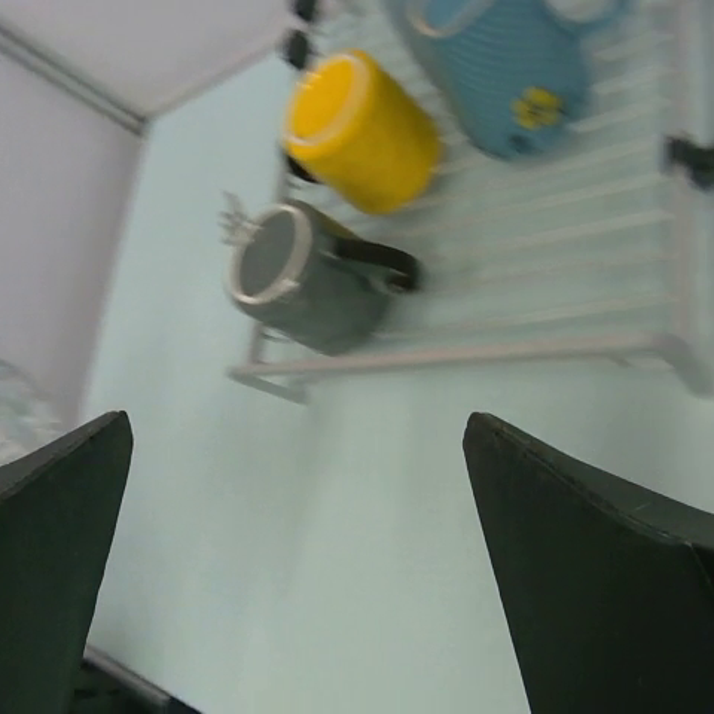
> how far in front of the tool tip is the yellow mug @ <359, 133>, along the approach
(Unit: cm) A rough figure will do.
around 27 cm
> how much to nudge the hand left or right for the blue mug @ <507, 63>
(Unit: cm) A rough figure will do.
11 cm to the right
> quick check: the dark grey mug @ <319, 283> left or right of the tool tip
right
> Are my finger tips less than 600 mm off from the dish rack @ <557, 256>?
yes
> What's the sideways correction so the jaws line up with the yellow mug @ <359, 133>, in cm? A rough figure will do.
4 cm to the right
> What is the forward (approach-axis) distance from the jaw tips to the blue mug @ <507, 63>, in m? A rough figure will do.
around 0.24 m
